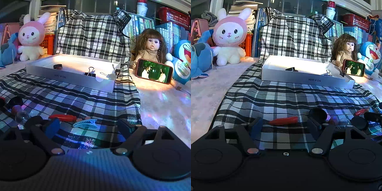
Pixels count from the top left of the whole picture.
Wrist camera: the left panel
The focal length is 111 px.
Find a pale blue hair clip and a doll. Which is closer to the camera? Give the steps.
Pale blue hair clip: at (85, 123), depth ~ 17.2 cm
Doll: at (150, 47), depth ~ 40.6 cm
Comparison: 17.2 < 40.6
Closer: pale blue hair clip
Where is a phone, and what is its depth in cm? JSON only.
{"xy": [154, 71], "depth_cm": 39.0}
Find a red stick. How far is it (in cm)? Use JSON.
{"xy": [62, 117], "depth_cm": 17.8}
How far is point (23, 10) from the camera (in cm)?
62.5
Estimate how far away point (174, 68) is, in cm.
39.7
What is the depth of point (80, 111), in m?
0.203
